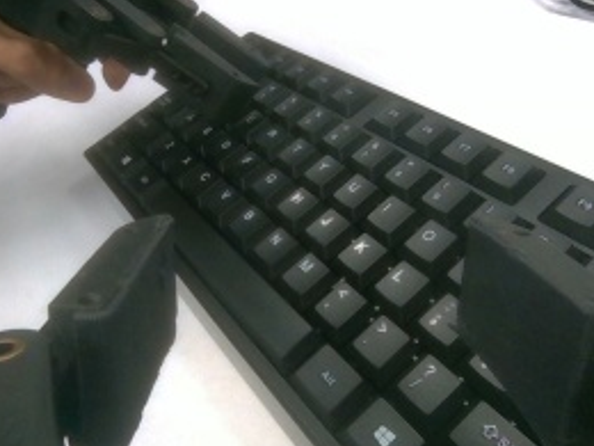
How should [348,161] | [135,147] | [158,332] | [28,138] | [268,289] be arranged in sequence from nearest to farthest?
1. [158,332]
2. [268,289]
3. [348,161]
4. [135,147]
5. [28,138]

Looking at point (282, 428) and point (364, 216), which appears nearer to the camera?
point (282, 428)

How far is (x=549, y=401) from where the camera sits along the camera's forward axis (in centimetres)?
7.6

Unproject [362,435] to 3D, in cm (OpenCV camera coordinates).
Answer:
(1.8, 6.0, 14.1)

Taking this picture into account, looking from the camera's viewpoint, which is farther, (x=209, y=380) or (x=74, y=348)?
(x=209, y=380)

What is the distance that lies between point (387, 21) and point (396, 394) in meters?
0.242

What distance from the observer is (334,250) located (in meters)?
0.185

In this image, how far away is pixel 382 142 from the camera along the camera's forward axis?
0.210 m

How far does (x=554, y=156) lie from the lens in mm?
211

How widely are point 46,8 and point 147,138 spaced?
0.098 meters

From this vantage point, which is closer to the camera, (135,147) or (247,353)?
(247,353)

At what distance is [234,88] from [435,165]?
0.289 ft

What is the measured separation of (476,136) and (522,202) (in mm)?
36

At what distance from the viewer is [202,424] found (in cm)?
17.6

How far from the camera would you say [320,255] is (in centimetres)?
18.8

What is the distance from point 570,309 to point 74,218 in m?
0.253

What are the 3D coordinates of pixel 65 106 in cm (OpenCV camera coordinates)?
(-16.7, -8.4, 34.8)

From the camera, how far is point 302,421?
152 millimetres

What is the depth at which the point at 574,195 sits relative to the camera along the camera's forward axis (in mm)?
169

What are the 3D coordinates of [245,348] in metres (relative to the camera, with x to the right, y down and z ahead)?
(-0.018, 0.044, 0.174)

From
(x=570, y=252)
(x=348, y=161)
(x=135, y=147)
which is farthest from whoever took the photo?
(x=135, y=147)

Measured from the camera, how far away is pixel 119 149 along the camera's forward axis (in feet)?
0.873

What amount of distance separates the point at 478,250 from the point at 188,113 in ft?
0.680
